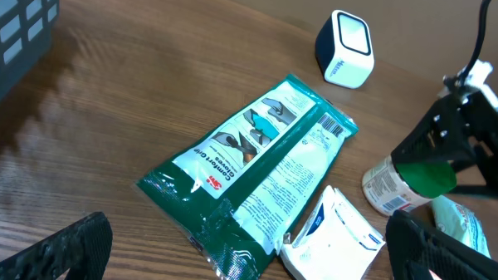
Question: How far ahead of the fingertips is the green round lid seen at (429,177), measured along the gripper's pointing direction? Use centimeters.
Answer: 17.0 centimeters

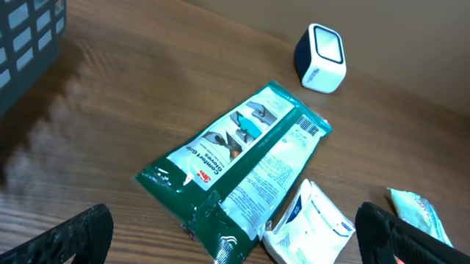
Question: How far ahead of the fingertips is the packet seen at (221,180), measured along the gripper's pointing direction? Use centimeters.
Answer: 15.0 centimeters

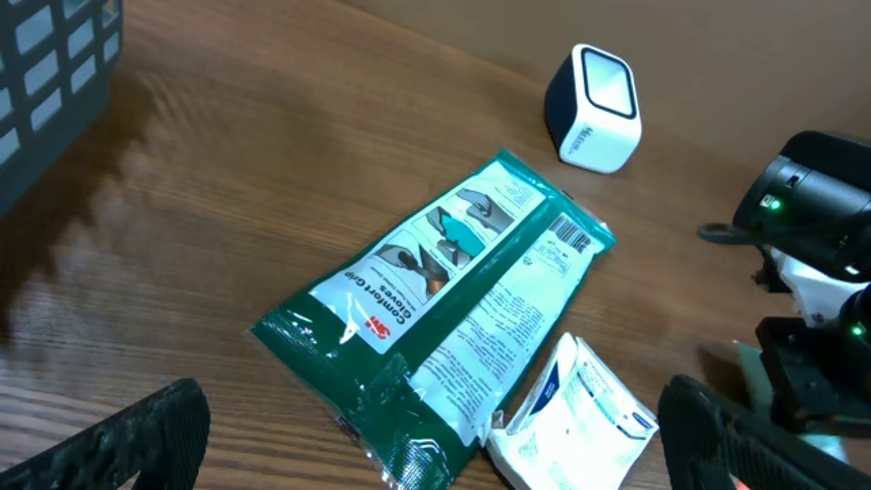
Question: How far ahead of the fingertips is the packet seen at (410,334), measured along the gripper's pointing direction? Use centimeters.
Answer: 14.7 centimeters

